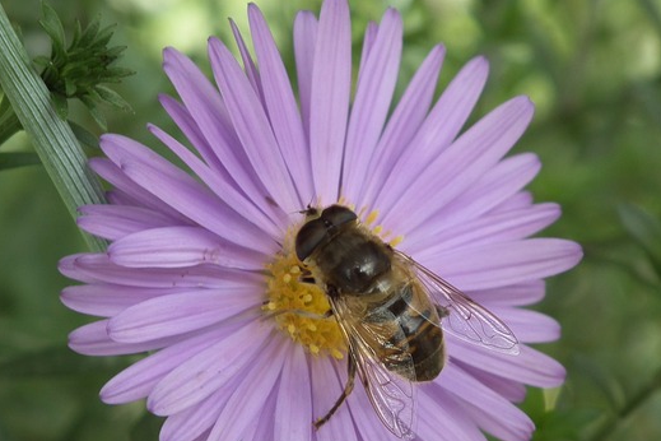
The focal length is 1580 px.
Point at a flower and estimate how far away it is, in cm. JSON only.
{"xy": [251, 265], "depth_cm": 10.3}
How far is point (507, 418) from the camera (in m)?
0.101
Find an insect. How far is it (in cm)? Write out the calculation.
Pixel: (389, 314)
Edges: (307, 209), (437, 375)
Apparent size = sqrt((437 - 307)^2 + (375 - 209)^2) = 211 px
Physical size: about 1.4 cm
Depth = focal length * physical size / apparent size = 1580 * 1.4 / 211 = 10.5 cm
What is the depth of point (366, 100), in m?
0.103
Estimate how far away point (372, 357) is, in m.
0.103
